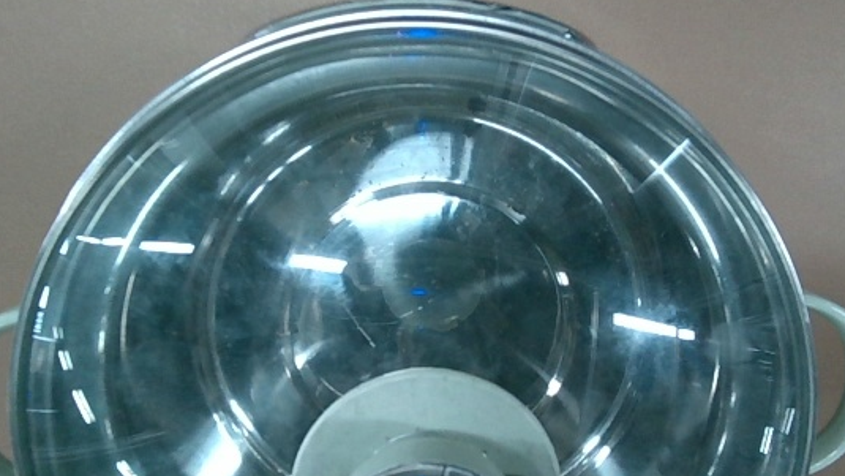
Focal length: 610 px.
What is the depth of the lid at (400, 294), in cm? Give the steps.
Actual size ≈ 22.3 cm
Edges: (26, 297), (797, 292)
Size in the image = √((797 − 26)² + (297 − 292)²) = 771 px
Distance = focal length × actual size / size in the image = 610 × 22.3 / 771 = 17.6 cm
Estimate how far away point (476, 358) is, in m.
0.197
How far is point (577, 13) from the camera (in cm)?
29.2
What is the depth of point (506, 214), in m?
0.191
